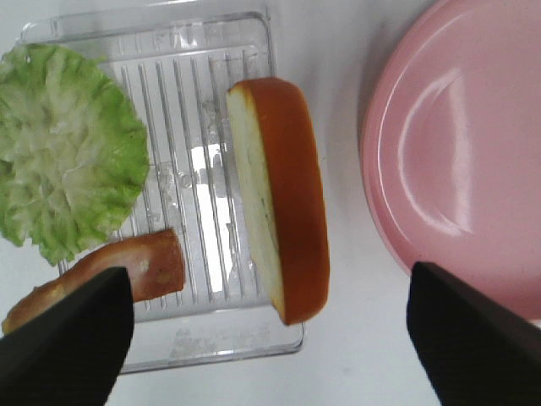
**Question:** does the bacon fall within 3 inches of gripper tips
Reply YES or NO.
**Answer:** NO

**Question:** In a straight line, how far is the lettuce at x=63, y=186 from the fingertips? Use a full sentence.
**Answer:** The lettuce lies roughly 7 inches from the fingertips.

